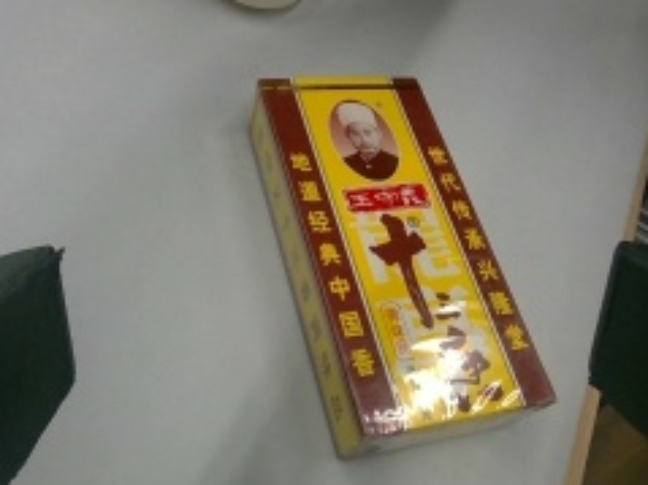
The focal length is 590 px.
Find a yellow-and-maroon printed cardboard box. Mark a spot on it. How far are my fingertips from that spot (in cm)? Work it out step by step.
Where the fingertips would meet: pixel (346, 331), depth ~ 11.2 cm
Yellow-and-maroon printed cardboard box: pixel (427, 359), depth ~ 16.0 cm
Ahead = object depth - fingertip depth = 16.0 - 11.2 = 4.8 cm
Right of the fingertips ~ 2.7 cm
Down from the fingertips ~ 1.0 cm
Distance = sqrt(ahead**2 + right**2 + down**2) = sqrt(4.8**2 + 2.7**2 + 1.0**2) = 5.6 cm
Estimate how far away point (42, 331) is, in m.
0.083
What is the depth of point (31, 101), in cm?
19.7
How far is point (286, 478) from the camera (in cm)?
15.8
